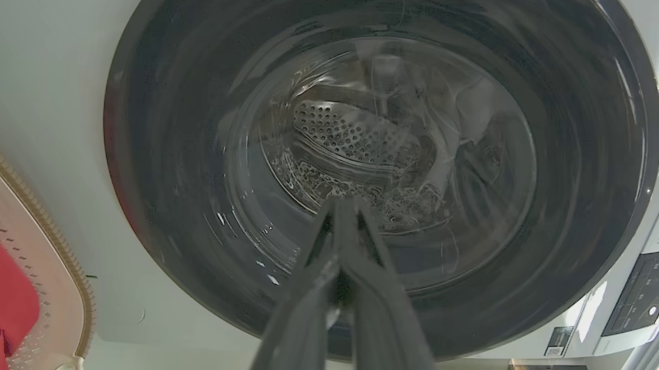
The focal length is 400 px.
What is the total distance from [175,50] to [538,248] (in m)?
0.364

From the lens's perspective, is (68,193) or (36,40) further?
(68,193)

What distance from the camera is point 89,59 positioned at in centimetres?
33.7

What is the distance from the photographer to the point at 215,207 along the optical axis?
40.1cm

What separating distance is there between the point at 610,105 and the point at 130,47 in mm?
359

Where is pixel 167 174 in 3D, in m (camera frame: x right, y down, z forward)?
(-0.150, -0.010, 0.366)

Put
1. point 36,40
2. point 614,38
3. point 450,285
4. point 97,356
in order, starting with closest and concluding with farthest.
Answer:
point 614,38 → point 36,40 → point 450,285 → point 97,356

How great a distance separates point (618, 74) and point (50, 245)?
20.56 inches

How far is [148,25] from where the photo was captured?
282 millimetres

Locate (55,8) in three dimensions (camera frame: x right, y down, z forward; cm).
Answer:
(-22.3, -14.4, 31.6)

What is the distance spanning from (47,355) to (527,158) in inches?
21.01

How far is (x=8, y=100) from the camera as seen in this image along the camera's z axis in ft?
1.220

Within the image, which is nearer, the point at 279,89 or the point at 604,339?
the point at 279,89

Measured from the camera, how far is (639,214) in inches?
12.62

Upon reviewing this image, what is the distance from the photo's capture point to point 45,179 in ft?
1.394

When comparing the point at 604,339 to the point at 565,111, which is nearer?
the point at 565,111

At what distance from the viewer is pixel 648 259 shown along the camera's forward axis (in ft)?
1.327

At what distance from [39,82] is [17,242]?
164 mm

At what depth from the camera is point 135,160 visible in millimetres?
354

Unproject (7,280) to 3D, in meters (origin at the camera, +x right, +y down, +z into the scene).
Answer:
(-0.328, 0.098, 0.390)

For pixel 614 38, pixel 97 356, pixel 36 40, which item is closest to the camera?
pixel 614 38

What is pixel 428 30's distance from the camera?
0.289m

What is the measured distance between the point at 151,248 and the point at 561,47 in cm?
41.0
